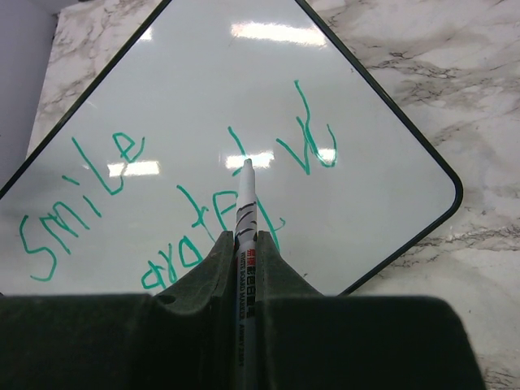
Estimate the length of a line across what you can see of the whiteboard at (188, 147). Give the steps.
True size ≈ 35.5 cm
Edges: (39, 147), (431, 147)
Size in the image = 431 − 39 = 392 px
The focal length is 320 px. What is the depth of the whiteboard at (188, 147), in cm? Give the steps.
Depth = focal length × true size ÷ size in the image = 320 × 35.5 ÷ 392 = 29.0 cm
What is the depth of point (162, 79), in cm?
27.7
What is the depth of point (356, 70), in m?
0.259
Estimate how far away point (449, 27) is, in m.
0.320
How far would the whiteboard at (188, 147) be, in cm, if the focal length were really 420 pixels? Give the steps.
Depth = focal length × true size ÷ size in the image = 420 × 35.5 ÷ 392 = 38.0 cm
